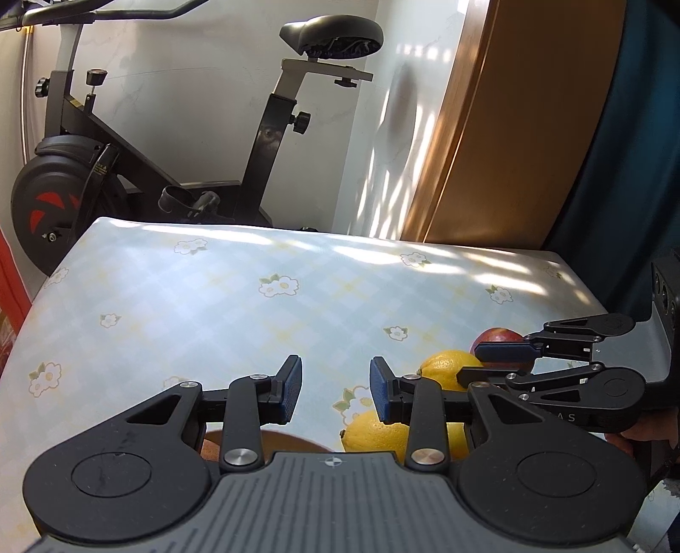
Question: Compute the depth of the spot at x=199, y=241 in camera coordinates. [cm] Number only.
Answer: 39.8

Question: How far away from the viewer does the spot at x=113, y=300 sit? [cm] Number only.
Answer: 29.3

Question: For this image, is the camera closer to the spot at x=331, y=447 or not, when compared with the spot at x=371, y=299?
Answer: yes

Question: Could you estimate how far the spot at x=482, y=147 is from the camera? [cm] Number only.
Answer: 42.1

Question: Distance of the spot at x=542, y=67 from the lens? [cm] Number only.
Answer: 31.9

